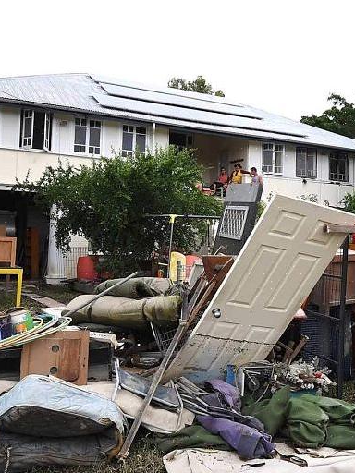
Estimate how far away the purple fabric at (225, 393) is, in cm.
498.8
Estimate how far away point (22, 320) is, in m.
5.082
